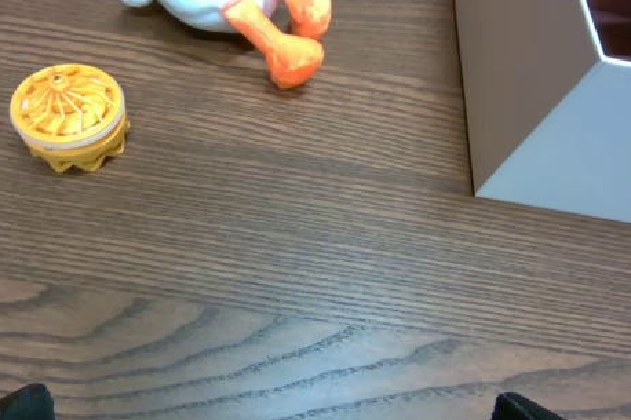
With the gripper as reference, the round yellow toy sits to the left.
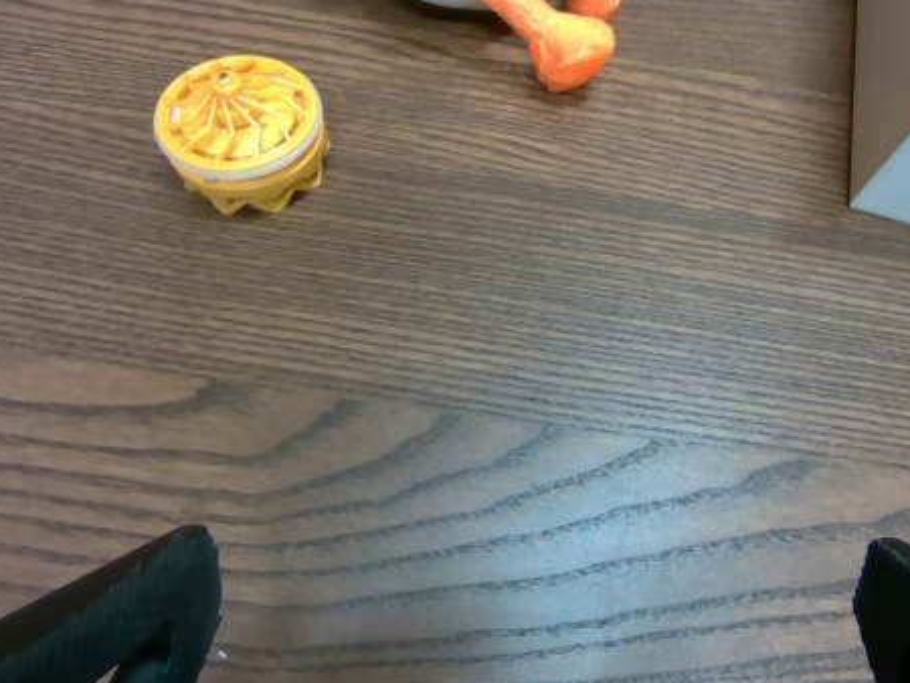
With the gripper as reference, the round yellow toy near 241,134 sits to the left.
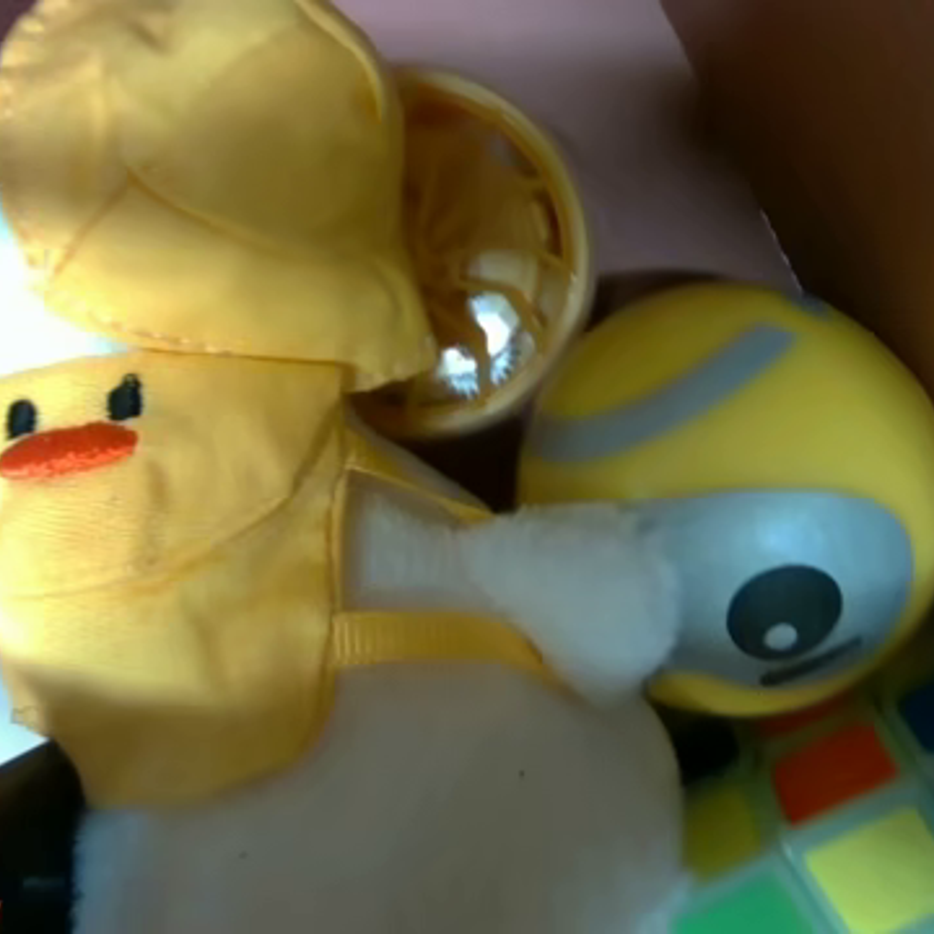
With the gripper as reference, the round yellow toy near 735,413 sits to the right.
